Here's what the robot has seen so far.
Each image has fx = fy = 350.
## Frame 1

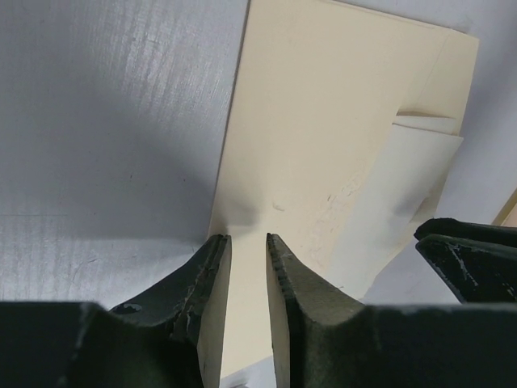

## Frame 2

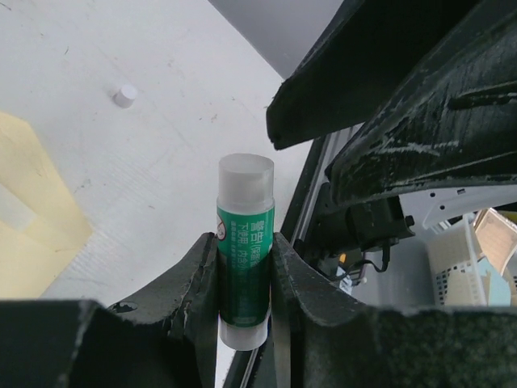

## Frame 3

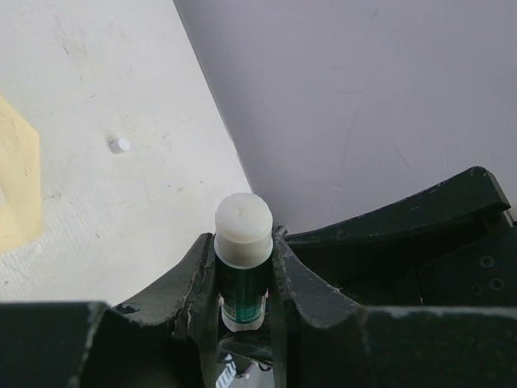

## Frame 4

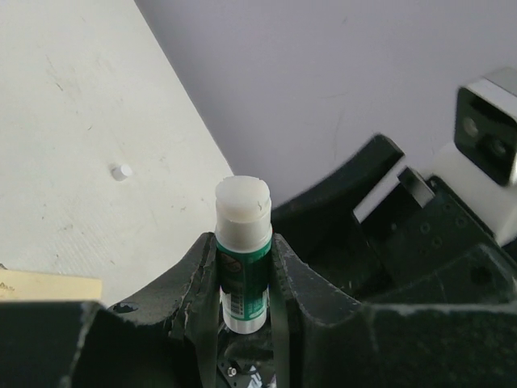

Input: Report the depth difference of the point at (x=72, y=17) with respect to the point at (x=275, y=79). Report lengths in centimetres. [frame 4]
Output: -16.1
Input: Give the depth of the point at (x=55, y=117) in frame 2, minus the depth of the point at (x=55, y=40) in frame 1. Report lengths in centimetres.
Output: 26.3
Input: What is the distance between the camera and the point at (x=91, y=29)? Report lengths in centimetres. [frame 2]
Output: 41.7
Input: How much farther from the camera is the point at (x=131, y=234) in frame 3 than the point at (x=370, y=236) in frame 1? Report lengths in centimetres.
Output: 24.8
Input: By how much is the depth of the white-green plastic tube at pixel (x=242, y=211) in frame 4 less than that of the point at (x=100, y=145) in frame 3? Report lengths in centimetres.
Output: 37.5
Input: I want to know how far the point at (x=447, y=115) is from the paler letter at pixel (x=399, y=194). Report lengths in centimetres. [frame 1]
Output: 5.7
